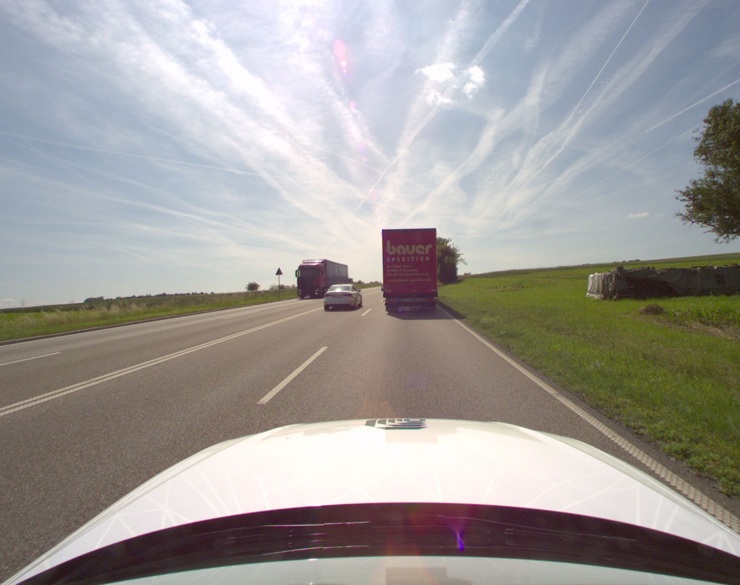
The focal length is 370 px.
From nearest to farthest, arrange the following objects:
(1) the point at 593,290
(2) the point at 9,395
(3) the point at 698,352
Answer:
(2) the point at 9,395 < (3) the point at 698,352 < (1) the point at 593,290

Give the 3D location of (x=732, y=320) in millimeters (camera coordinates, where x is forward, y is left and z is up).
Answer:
(10928, -11288, -862)

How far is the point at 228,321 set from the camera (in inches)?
627

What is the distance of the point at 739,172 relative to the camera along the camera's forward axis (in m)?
18.2

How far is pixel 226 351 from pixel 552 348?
701 centimetres

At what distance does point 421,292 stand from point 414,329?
583 cm

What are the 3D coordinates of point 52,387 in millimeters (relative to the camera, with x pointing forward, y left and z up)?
(5984, 4813, -1416)

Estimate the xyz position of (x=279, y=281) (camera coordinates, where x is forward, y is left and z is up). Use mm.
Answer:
(38389, 9129, 1115)

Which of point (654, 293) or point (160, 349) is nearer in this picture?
point (160, 349)

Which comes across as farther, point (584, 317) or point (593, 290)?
point (593, 290)

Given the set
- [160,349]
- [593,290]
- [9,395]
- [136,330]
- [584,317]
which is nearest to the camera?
[9,395]

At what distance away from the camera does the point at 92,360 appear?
815 centimetres

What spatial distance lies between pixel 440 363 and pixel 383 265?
10.7 metres

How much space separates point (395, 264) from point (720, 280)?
59.5 ft

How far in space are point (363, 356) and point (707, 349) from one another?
21.1 ft

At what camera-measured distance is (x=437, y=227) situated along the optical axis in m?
16.8

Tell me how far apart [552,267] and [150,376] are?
83.4 meters

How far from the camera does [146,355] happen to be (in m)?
8.57

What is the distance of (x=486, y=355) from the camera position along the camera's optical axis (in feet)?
23.5

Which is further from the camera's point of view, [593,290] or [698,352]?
[593,290]

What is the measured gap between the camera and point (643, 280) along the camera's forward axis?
1908cm

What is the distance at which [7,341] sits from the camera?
11.4 m

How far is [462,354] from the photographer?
24.5 feet
